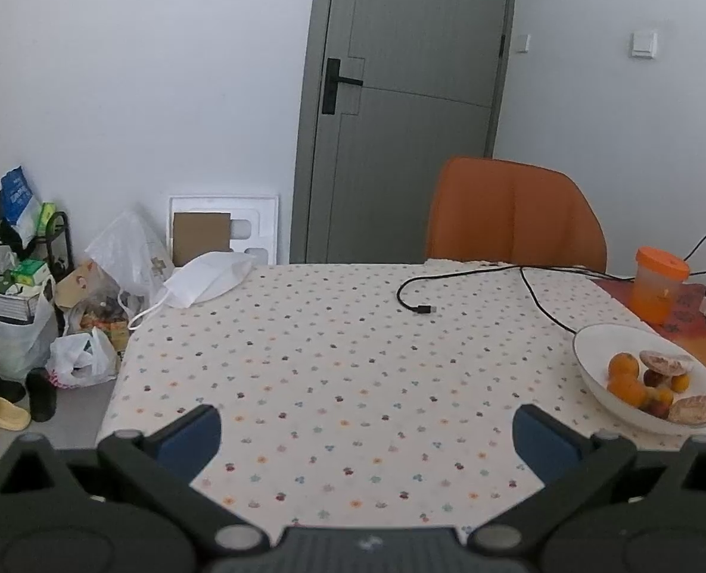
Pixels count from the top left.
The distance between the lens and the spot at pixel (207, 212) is 170.0cm.
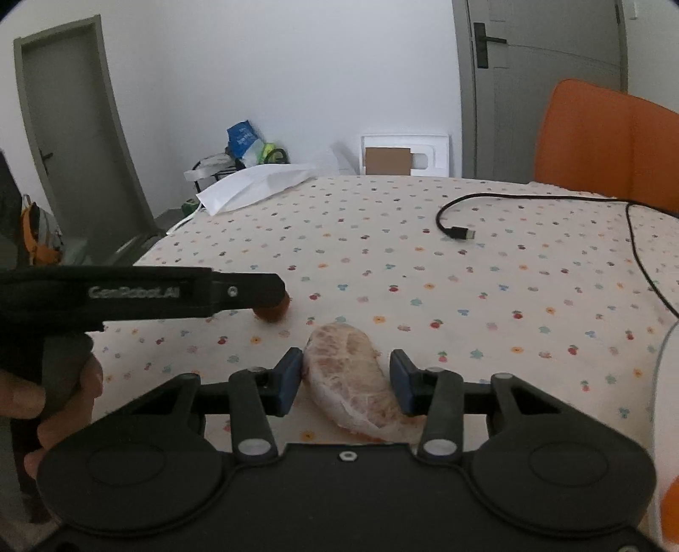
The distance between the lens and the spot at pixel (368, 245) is 27.1cm.
